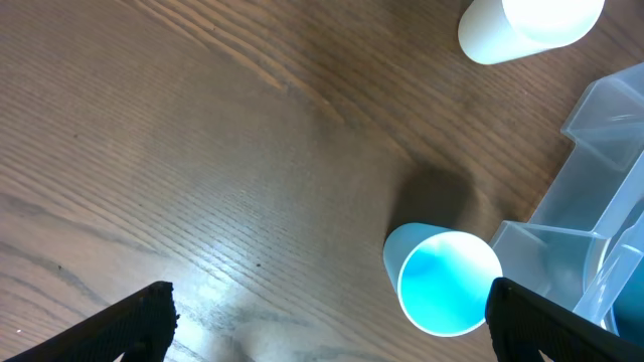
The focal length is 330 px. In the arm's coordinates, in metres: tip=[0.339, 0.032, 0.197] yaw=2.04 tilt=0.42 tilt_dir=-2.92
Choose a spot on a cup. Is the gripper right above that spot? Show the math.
Cup: at (510, 29)
Going straight down, the gripper lands at: (298, 206)
Gap right in the picture ≈ 0.142 m
Gap up in the picture ≈ 0.132 m
Picture right, in the arm's axes = (cos(yaw), sin(yaw)) = (cos(2.04), sin(2.04)) = (-0.452, 0.892)
Picture up, in the arm's axes = (-sin(yaw), cos(yaw)) = (-0.892, -0.452)
Move = gap right × picture right + gap up × picture up = 0.142 × (-0.452, 0.892) + 0.132 × (-0.892, -0.452) = (-0.182, 0.067) m
Target = tip + move = (0.339, 0.032) + (-0.182, 0.067) = (0.157, 0.099) m
Distance to move = √((-0.182)² + 0.067²) = 0.194 m
Lined up (within 0.02 m)? 0.194 ≥ 0.02, so no
